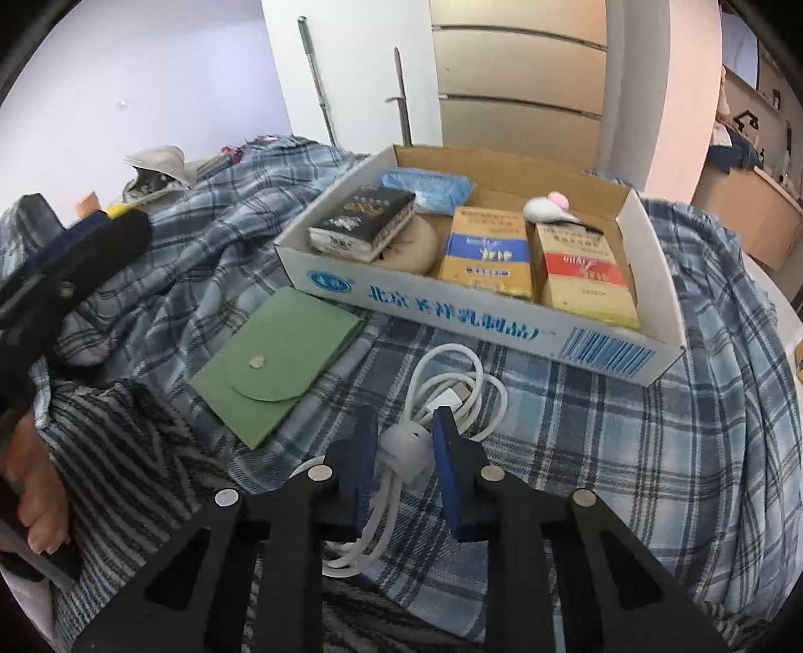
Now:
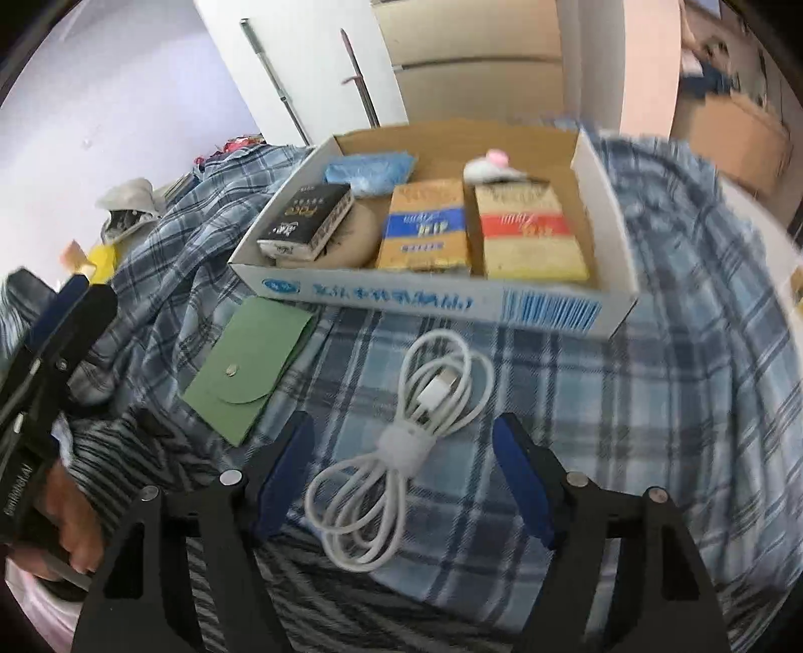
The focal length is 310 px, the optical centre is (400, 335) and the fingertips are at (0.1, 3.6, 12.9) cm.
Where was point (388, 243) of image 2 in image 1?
[450, 261]
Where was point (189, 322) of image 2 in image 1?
[210, 300]
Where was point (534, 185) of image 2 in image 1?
[589, 232]
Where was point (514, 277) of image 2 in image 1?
[578, 315]
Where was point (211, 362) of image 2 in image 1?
[231, 349]
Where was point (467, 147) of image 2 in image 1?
[527, 184]
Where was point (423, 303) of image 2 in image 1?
[488, 326]
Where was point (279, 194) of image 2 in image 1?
[336, 188]
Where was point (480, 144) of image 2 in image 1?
[540, 184]
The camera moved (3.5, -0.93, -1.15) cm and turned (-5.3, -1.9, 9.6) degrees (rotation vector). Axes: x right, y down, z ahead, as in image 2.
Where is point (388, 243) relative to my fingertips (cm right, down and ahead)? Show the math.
Match in image 1: (450, 261)
Lens distortion: small
Corrected for the turn = (450, 261) rotated by (5.3, 1.9, -9.6) degrees = (446, 221)
Parallax in x = 446 − 388 = 58 px
Pixels from centre = 446 − 400 = 46 px
Depth = (focal length × move right − pixels from centre × move ahead) / parallax = (310 × 3.5 − 46 × (-1.15)) / 58 = (1085 − (-52.9)) / 58 = 1137.9 / 58 = 19.6 cm
Right of the camera ≈ -0.8 cm
Down from the camera ≈ -6.0 cm
Offset = (right, down, depth) − fingertips = (-0.8, -6.0, 19.6) − (0.1, 3.6, 12.9) = (-0.9, -9.6, 6.7) cm
If I closed now, would that point be between the fingertips? no
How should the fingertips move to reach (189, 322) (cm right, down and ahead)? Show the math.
Match in image 1: (210, 300)
Lens distortion: too large to triangulate
Depth ≈ 20.3 cm
Right of the camera ≈ -16.7 cm
Down from the camera ≈ -1.0 cm
Offset = (right, down, depth) − fingertips = (-16.7, -1.0, 20.3) − (0.1, 3.6, 12.9) = (-16.8, -4.6, 7.4) cm
If I closed now, would that point be between the fingertips? no
